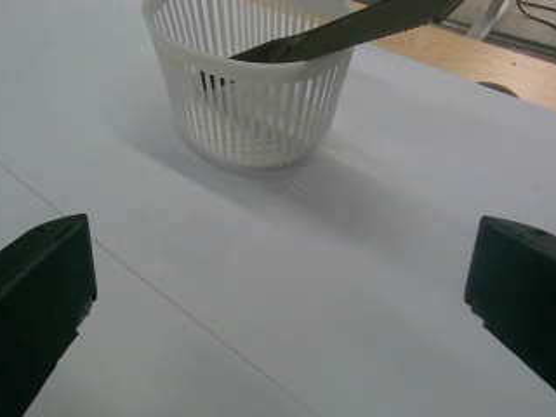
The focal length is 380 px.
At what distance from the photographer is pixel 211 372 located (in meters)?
0.20

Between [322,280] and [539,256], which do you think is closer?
[539,256]

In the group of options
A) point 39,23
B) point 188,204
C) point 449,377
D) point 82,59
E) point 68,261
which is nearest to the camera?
point 68,261

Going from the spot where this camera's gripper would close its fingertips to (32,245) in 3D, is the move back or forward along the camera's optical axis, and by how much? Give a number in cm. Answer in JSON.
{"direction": "back", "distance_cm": 4.3}

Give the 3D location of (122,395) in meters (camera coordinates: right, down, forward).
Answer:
(-0.082, 0.099, 0.192)

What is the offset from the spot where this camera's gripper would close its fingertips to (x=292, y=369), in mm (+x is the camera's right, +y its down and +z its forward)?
(9, 78, 91)

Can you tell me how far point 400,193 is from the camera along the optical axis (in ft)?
0.89

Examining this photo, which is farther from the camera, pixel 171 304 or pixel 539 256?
pixel 171 304

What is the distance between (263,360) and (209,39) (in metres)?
0.25

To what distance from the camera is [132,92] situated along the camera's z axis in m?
0.32

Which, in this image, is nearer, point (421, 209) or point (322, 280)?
point (322, 280)

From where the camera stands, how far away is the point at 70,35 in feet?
1.21

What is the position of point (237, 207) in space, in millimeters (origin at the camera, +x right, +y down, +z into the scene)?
(-29, -1, 260)

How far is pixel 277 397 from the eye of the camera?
0.642ft

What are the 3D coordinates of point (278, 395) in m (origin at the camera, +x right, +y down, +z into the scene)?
(0.000, 0.097, 0.197)

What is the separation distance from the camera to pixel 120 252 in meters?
0.24

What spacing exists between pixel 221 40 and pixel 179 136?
8.7cm

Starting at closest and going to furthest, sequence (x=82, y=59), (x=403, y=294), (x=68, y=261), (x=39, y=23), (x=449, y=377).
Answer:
1. (x=68, y=261)
2. (x=449, y=377)
3. (x=403, y=294)
4. (x=82, y=59)
5. (x=39, y=23)

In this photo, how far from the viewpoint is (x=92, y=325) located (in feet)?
0.69

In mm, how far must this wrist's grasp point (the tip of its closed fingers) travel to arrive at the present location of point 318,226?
144

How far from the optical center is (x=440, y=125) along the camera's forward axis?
0.31 meters

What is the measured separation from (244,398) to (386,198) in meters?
0.16

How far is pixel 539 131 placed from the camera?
309 mm

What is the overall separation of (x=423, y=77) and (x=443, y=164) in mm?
99

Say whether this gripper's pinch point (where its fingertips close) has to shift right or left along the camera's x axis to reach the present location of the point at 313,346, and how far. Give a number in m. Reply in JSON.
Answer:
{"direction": "right", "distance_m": 0.021}

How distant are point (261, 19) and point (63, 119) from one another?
183 millimetres

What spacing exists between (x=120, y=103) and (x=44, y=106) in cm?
6.8
